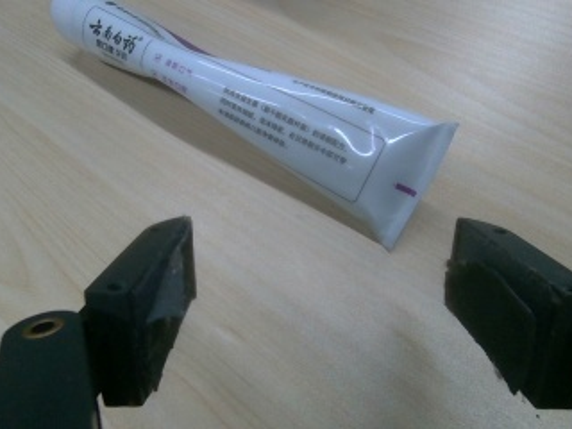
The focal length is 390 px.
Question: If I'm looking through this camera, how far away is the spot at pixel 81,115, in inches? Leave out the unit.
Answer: 7.3

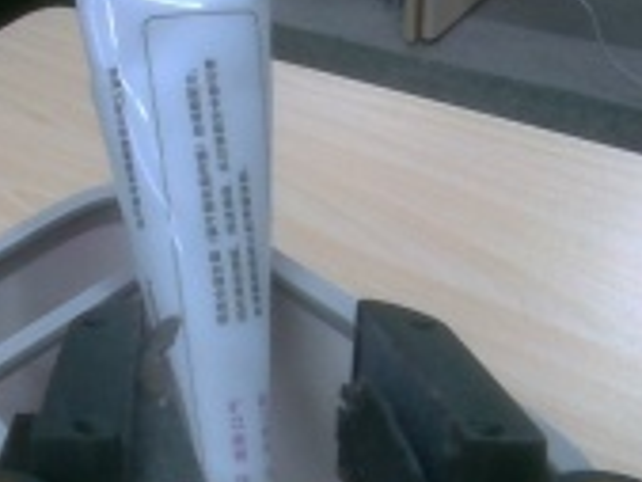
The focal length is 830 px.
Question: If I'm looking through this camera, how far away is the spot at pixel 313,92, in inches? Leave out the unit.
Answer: 18.3

